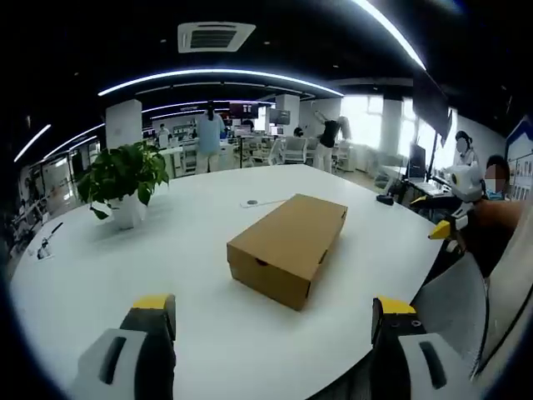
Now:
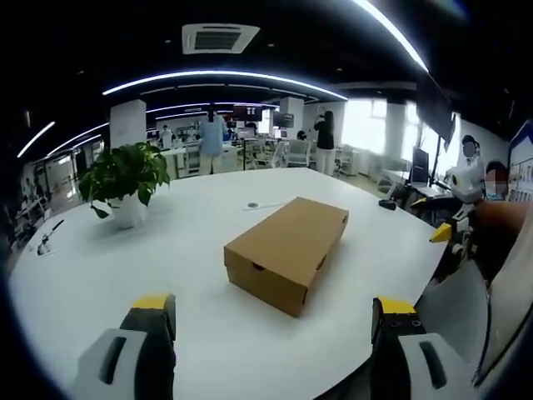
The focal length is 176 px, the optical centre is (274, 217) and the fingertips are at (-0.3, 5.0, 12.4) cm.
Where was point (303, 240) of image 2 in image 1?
[304, 235]
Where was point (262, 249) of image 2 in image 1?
[265, 245]
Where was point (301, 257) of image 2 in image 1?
[303, 252]
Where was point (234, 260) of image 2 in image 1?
[237, 256]
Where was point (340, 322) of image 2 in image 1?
[341, 316]
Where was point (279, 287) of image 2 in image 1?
[282, 282]
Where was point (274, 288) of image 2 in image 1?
[277, 282]
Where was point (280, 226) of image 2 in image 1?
[281, 222]
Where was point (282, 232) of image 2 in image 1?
[284, 228]
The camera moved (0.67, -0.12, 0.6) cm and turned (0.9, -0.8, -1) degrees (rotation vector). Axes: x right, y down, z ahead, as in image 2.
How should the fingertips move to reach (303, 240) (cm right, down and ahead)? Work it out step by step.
Same point in image 1: (304, 235)
Lens distortion: small
Without the rotation = (304, 235) rotated by (-0.9, 0.8, 1) degrees = (306, 238)
Disparity in x = 306 - 303 = 3 px, too small to triangulate
Depth by eye: about 32.0 cm
Right of the camera = (x - centre x) * depth / focal length = (303 - 274) * 32.0 / 176 = 5.3 cm
Down from the camera = (y - centre y) * depth / focal length = (240 - 217) * 32.0 / 176 = 4.2 cm
From the fingertips = (right, down, depth) - fingertips = (5.3, 4.2, 32.0) - (-0.3, 5.0, 12.4) = (5.6, -0.8, 19.6) cm
Between the fingers? no
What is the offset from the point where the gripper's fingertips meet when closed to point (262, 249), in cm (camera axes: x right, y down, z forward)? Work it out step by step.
Same point in image 1: (265, 245)
Lens distortion: small
Without the rotation = (265, 245) rotated by (-0.9, 0.8, 1) degrees = (267, 248)
Disparity in x = 267 - 262 = 5 px, too small to triangulate
Depth by eye: about 29.1 cm
Right of the camera = (x - centre x) * depth / focal length = (262 - 274) * 29.1 / 176 = -2.0 cm
Down from the camera = (y - centre y) * depth / focal length = (249 - 217) * 29.1 / 176 = 5.3 cm
From the fingertips = (right, down, depth) - fingertips = (-2.0, 5.3, 29.1) - (-0.3, 5.0, 12.4) = (-1.7, 0.3, 16.7) cm
Between the fingers? no
